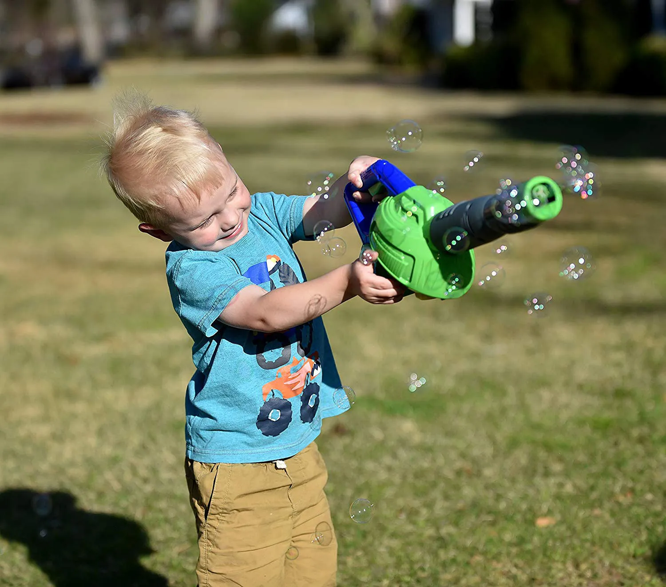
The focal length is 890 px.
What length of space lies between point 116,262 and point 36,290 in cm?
110

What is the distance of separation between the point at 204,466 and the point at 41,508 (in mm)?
1656

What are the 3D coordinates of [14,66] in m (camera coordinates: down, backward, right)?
(-8.88, -34.75, -12.45)

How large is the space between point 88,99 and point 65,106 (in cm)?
252

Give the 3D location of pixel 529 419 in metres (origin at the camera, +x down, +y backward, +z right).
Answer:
(0.64, -4.48, 0.99)

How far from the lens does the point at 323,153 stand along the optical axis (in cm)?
1459

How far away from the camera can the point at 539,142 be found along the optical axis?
48.6 ft

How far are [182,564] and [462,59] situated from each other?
2533cm

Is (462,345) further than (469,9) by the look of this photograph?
No

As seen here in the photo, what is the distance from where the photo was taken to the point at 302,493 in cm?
254

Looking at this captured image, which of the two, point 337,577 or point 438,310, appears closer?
point 337,577

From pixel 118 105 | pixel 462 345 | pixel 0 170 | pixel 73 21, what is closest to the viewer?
pixel 118 105

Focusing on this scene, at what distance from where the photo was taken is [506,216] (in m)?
2.01

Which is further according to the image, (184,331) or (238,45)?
(238,45)

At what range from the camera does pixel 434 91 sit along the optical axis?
85.8ft

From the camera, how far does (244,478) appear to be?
2.42 metres

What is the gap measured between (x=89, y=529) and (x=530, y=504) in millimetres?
1816

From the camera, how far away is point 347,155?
1412cm

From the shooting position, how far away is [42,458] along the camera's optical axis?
4.24 meters

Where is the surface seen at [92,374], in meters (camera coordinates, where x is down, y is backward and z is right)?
(0.49, -5.33, -1.44)

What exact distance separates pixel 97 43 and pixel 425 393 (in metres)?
51.4

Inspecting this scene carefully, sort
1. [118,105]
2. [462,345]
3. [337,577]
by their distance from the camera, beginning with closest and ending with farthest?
[118,105] < [337,577] < [462,345]

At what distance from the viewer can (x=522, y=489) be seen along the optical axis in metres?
3.78
